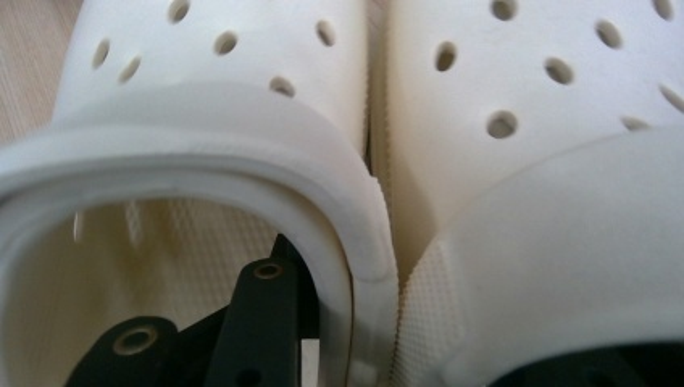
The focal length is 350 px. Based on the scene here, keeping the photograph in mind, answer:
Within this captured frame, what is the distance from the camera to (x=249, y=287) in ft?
0.233

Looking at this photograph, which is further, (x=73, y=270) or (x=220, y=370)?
(x=73, y=270)

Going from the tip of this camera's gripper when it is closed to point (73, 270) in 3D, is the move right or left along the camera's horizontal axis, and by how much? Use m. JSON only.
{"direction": "left", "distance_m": 0.086}

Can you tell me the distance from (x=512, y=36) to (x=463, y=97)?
2.0 cm

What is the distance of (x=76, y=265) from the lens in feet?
0.332

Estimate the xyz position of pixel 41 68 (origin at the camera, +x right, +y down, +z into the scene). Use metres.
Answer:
(-0.153, -0.064, 0.177)

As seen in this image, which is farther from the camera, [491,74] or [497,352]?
[491,74]

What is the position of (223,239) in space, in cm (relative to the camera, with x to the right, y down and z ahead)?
(-5.1, 2.0, 15.1)

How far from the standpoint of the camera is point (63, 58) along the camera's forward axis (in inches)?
7.00

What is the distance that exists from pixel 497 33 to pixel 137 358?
0.103 metres

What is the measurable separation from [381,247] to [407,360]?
0.024m

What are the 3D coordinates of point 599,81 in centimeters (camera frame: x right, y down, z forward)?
(5.7, -2.5, 7.7)

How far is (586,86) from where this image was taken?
76 mm

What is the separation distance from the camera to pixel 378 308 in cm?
7.4

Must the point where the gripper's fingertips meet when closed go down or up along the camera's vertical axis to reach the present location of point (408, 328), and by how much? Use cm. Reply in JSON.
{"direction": "down", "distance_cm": 2.1}

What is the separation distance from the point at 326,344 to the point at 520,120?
65 mm

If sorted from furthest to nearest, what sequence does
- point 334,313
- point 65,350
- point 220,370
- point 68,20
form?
point 68,20 → point 65,350 → point 334,313 → point 220,370

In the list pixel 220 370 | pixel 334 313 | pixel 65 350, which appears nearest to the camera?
pixel 220 370

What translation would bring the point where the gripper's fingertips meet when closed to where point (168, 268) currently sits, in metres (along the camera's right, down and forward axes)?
(-0.082, 0.025, 0.036)

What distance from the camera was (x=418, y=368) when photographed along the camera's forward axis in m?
0.065

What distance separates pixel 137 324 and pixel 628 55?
0.119 metres

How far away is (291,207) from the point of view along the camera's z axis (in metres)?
0.068

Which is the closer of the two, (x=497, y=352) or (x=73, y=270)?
(x=497, y=352)

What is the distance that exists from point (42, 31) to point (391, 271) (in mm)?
223

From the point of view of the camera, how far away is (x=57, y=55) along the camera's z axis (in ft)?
0.585

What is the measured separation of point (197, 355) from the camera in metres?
0.065

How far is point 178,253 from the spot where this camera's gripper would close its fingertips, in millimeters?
90
